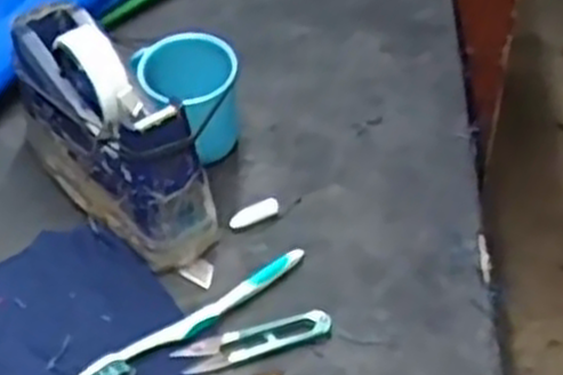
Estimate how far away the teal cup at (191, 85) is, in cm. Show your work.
Opposite edges: (146, 46), (232, 152)
Physical size ≈ 10.5 cm
Apparent size = sqrt((232 - 146)^2 + (152 - 46)^2) = 136 px
Focal length ≈ 890 px
Depth = focal length * physical size / apparent size = 890 * 10.5 / 136 = 68.7 cm
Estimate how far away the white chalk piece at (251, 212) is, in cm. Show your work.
Opposite edges: (228, 226), (279, 204)
Physical size ≈ 4.0 cm
Apparent size = sqrt((279 - 228)^2 + (226 - 204)^2) = 56 px
Depth = focal length * physical size / apparent size = 890 * 4.0 / 56 = 63.6 cm
